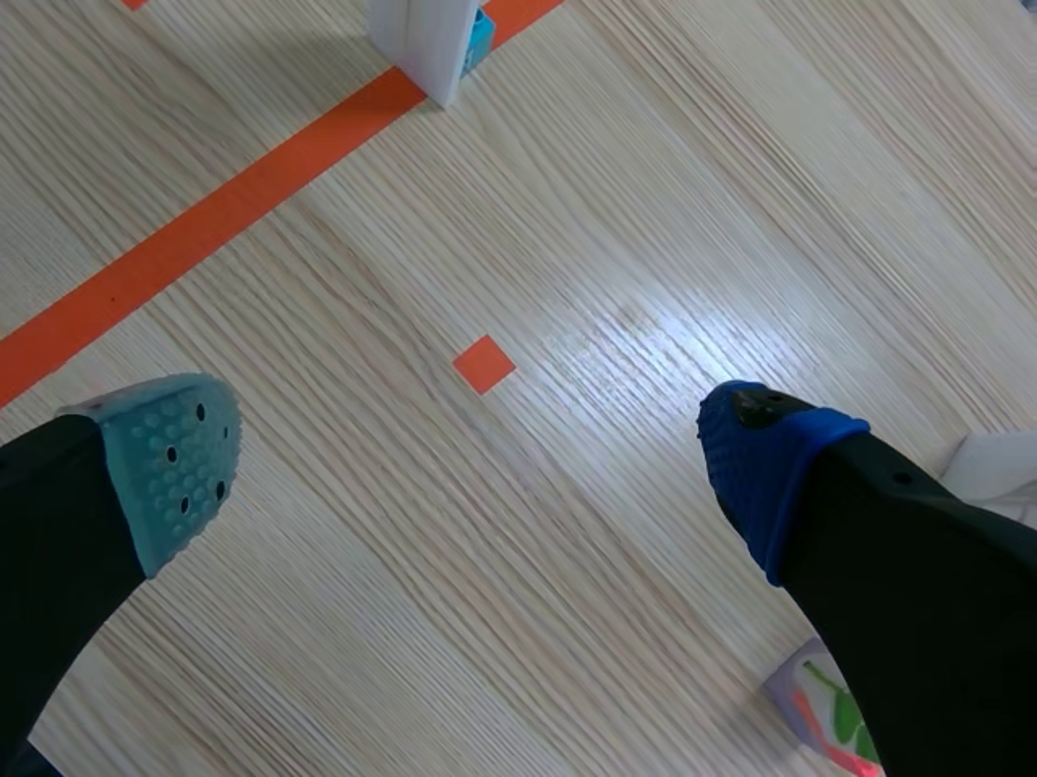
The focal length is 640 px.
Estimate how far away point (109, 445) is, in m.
0.087
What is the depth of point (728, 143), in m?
0.313
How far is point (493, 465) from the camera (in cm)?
26.5
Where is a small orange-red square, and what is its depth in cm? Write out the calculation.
Position in the image: (483, 365)
Edges: (467, 379), (501, 349)
Size in pixels = sqrt((501 - 467)^2 + (379 - 349)^2) = 45 px
Actual size: about 1.9 cm
Depth = focal length * actual size / size in pixels = 640 * 1.9 / 45 = 27.0 cm
